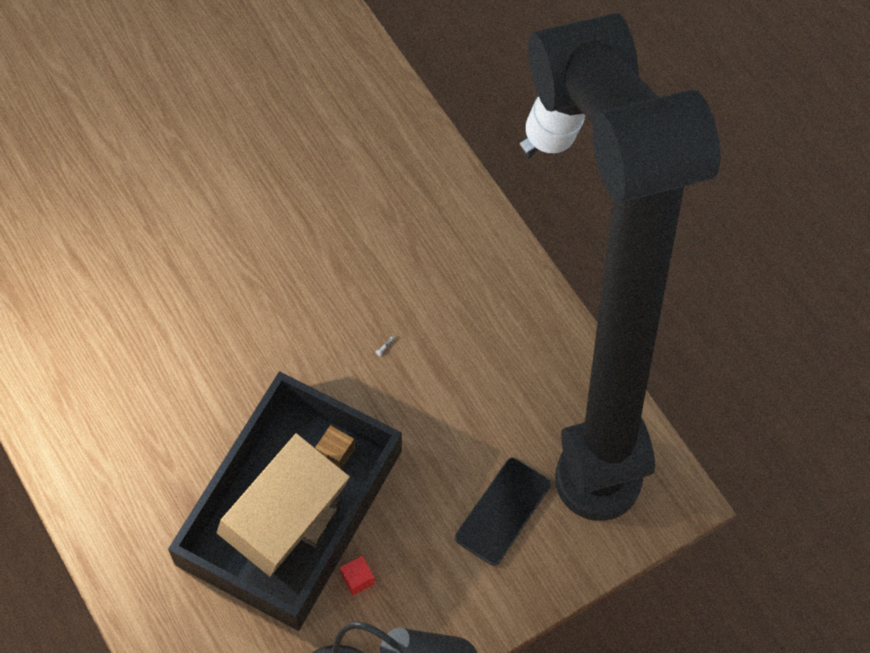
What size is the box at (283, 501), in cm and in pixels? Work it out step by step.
True size ≈ 17.2 cm
Edges: (241, 553), (323, 454)
Size in the image = √((323 − 241)² + (553 − 454)²) = 129 px
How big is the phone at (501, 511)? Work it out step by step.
True size ≈ 15.2 cm
Edges: (474, 553), (531, 468)
Size in the image = √((531 − 474)² + (553 − 468)²) = 102 px
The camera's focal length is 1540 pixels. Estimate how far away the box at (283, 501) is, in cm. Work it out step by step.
Distance = focal length × true size ÷ size in the image = 1540 × 17.2 ÷ 129 = 205.3 cm
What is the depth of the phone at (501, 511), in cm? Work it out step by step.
Distance = focal length × true size ÷ size in the image = 1540 × 15.2 ÷ 102 = 229.5 cm
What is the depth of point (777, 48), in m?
3.55
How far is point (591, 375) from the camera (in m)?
1.94
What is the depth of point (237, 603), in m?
2.13
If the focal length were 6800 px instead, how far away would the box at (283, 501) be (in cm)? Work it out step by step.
Distance = focal length × true size ÷ size in the image = 6800 × 17.2 ÷ 129 = 906.7 cm
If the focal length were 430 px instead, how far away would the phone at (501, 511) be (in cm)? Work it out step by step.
Distance = focal length × true size ÷ size in the image = 430 × 15.2 ÷ 102 = 64.1 cm
